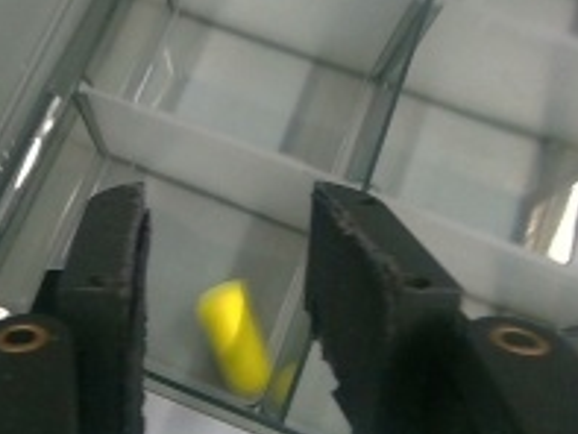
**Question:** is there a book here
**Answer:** nope

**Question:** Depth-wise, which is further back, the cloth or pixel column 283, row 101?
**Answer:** no cloth in view

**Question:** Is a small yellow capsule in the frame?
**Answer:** yep

